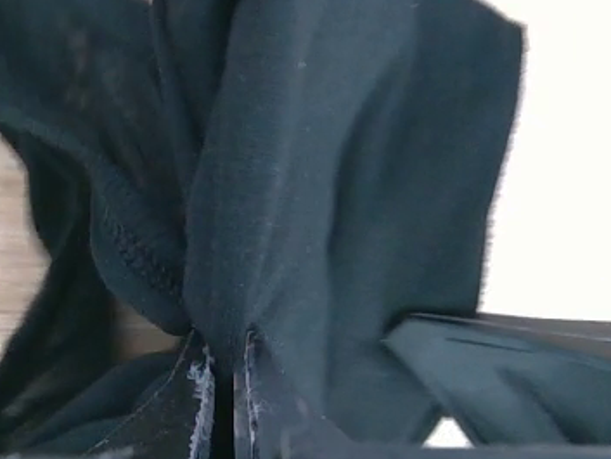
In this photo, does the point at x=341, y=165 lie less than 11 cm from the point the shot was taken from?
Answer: No.
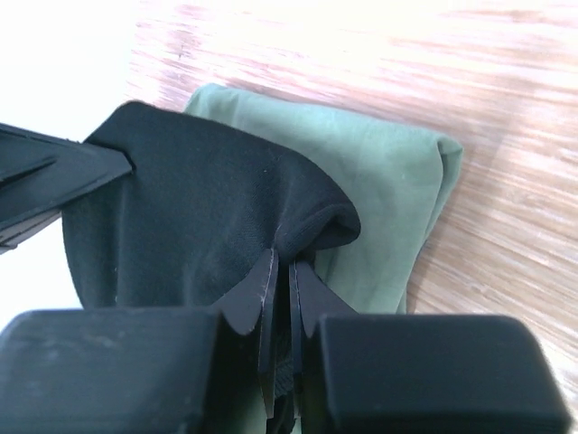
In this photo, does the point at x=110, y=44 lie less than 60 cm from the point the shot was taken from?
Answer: Yes.
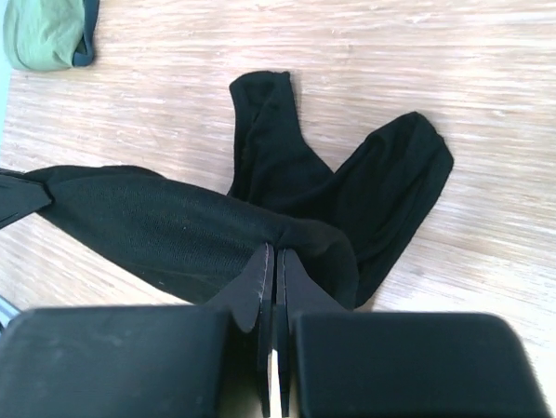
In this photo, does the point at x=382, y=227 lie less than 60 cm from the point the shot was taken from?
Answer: Yes.
